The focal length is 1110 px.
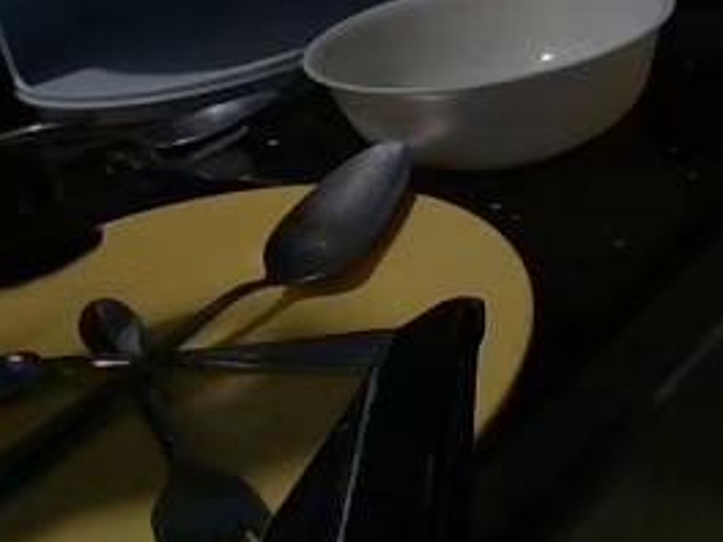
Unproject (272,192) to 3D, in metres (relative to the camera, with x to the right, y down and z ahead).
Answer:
(-0.032, -0.030, 0.414)

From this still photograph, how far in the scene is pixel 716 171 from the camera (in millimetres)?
399

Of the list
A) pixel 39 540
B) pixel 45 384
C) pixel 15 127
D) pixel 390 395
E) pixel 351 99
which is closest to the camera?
pixel 390 395

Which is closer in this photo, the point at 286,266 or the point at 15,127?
the point at 286,266

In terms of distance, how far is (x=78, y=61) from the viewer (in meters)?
0.62

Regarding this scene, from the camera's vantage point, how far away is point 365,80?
486 millimetres

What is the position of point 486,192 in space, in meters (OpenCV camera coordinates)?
(0.048, -0.031, 0.422)

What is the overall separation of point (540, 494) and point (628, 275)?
8.2 centimetres

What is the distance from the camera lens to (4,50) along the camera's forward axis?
628 millimetres

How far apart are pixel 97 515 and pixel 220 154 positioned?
0.813 feet

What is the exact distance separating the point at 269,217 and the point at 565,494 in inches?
6.02

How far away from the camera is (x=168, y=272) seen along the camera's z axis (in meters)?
0.40

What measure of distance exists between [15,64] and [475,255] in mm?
379

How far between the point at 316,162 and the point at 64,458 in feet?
0.63

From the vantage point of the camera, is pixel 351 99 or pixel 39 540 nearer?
pixel 39 540

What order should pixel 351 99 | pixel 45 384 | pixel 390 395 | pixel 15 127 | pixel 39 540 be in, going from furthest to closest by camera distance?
pixel 15 127 > pixel 351 99 > pixel 45 384 > pixel 39 540 > pixel 390 395

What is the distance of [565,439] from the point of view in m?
0.32

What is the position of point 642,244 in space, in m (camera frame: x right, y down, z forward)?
(0.094, -0.009, 0.363)

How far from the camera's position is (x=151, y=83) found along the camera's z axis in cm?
59.8

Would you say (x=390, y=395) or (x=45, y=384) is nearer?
(x=390, y=395)

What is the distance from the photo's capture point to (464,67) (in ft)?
1.68

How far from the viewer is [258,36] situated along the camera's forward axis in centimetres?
60.9

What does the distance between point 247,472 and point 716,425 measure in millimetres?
161
